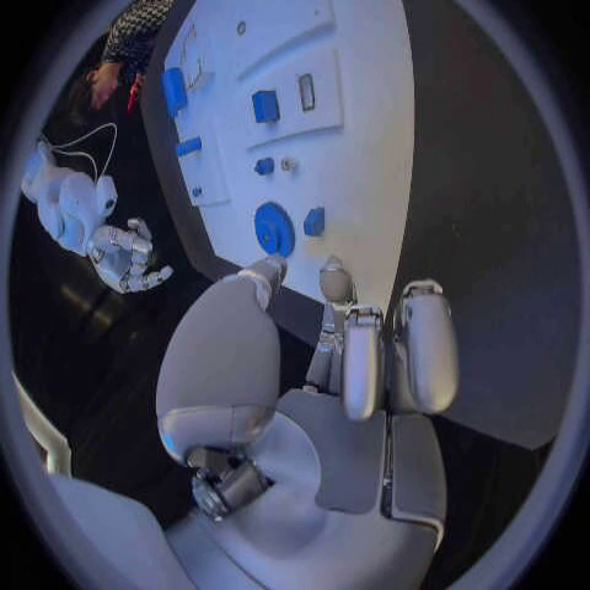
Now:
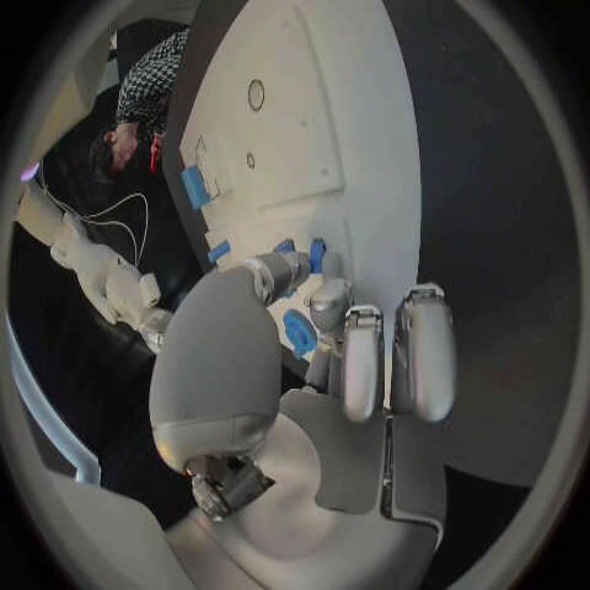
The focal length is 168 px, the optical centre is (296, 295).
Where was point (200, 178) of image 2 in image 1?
[181, 79]
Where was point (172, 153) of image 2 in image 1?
[153, 76]
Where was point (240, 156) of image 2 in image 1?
[231, 33]
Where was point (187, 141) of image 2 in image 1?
[173, 50]
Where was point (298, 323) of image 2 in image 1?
[271, 215]
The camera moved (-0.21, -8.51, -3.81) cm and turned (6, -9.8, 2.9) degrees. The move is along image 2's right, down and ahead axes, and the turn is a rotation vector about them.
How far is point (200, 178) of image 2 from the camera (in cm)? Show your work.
In image 1: (181, 79)
Lens distortion: too large to triangulate
Depth ≈ 23.1 cm
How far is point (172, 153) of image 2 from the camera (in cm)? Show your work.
In image 1: (153, 76)
Lens distortion: too large to triangulate
Depth ≈ 30.9 cm
